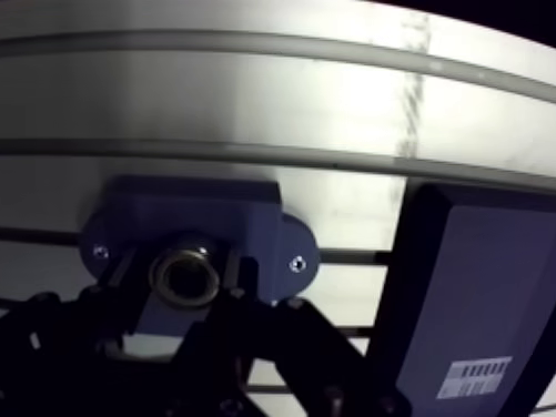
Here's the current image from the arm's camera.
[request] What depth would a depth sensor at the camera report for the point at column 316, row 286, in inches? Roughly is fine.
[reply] 9 in
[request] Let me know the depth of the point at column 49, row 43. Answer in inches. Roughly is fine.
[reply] 7 in
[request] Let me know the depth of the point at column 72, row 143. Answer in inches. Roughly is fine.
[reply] 7 in
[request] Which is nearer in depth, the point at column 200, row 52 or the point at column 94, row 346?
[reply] the point at column 94, row 346
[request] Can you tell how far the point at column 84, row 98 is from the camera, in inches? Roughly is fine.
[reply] 7 in
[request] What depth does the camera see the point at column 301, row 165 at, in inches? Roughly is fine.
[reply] 8 in
